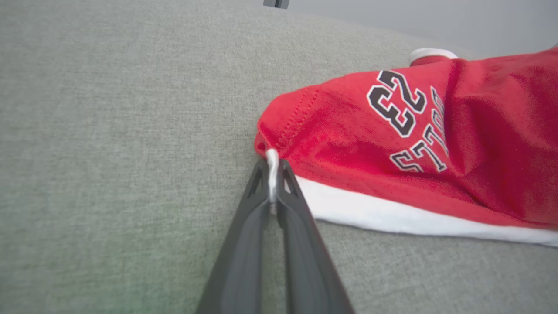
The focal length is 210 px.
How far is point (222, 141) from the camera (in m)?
0.114
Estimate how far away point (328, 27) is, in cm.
24.4
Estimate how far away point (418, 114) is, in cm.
11.7
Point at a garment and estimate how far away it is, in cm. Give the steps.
Pixel: (417, 144)
Edges: (406, 68), (406, 232)
Apparent span = 232 − 68 = 164 px
Real span ≈ 9.4 cm
Distance from the camera = focal length × real span ÷ apparent span = 210 × 9.4 ÷ 164 = 12.0 cm
